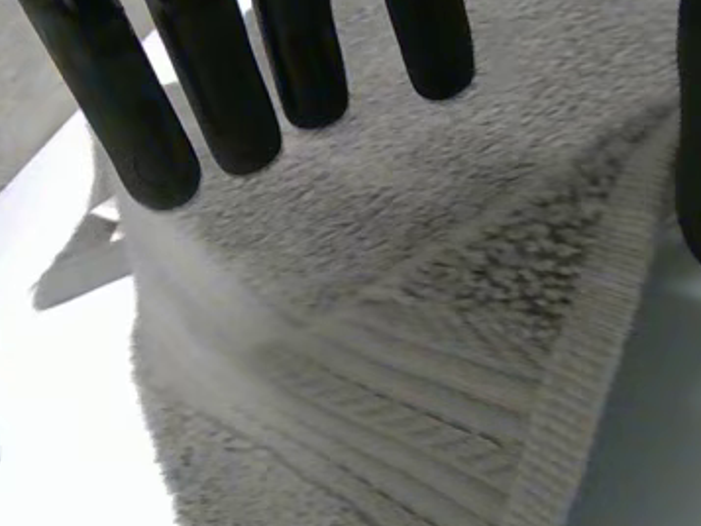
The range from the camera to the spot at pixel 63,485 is 256 mm.
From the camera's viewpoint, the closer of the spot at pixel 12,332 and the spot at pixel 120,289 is the spot at pixel 120,289.
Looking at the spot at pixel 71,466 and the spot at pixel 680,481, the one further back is the spot at pixel 71,466.
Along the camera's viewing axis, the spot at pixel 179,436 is 227 mm out.
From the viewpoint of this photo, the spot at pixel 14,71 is 620 mm away.
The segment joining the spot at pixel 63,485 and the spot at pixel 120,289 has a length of 94 mm.
